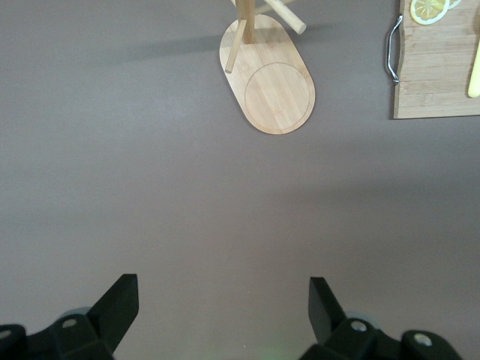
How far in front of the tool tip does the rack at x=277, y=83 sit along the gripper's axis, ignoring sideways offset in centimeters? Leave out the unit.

38.5

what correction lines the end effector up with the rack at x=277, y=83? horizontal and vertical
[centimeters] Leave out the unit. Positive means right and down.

7.4, -21.1

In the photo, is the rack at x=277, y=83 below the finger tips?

no

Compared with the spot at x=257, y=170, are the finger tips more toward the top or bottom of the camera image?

bottom

